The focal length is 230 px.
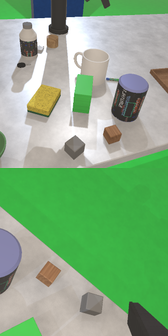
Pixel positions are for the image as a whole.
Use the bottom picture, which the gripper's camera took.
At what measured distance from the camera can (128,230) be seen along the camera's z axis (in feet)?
4.921

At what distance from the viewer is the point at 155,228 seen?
1609 millimetres

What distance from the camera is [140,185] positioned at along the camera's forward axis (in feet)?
5.700

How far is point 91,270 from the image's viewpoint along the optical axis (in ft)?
4.129

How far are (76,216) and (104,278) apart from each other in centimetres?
40.6

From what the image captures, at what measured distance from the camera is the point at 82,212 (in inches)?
55.24

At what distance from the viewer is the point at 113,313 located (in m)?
0.449

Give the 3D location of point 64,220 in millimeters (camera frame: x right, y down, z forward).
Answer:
(-117, -185, 1324)

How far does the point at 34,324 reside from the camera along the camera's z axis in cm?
31.7

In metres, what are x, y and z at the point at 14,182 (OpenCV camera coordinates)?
(-0.403, -0.402, 1.292)

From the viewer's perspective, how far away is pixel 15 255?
30.0 cm

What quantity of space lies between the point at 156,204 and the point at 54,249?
0.926 metres
